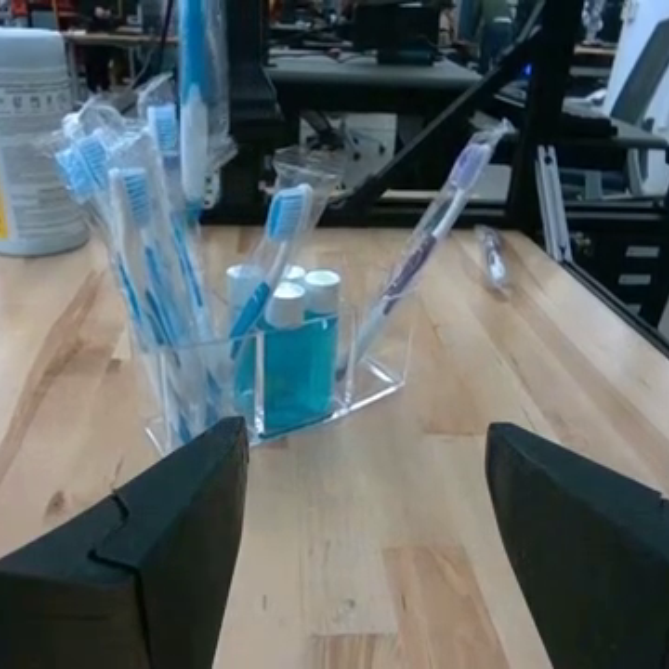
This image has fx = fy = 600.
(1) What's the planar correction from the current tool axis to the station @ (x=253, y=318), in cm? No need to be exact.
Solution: 5 to the left, 5 down
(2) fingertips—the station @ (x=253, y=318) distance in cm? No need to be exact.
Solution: 24
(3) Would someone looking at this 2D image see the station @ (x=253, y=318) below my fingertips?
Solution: no
